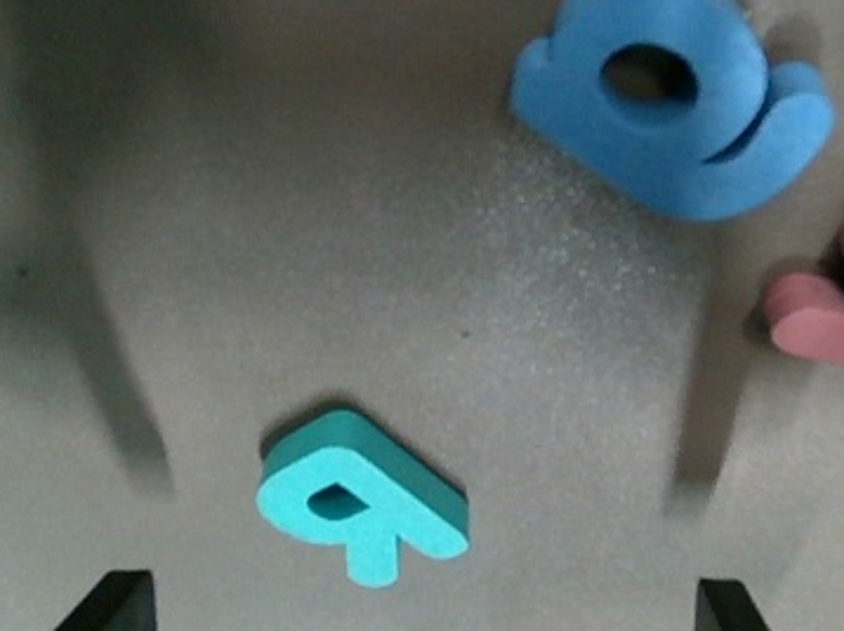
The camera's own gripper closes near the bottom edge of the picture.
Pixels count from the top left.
Seen from the wrist camera, the teal letter at (361,500) is offset from the fingertips by 1.0 centimeters to the left.
I need to move sideways to line up with the blue letter at (668,118), and the move is 3.1 centimeters to the right.
In this image, the depth of the teal letter at (361,500) is roughly 15.1 centimeters.
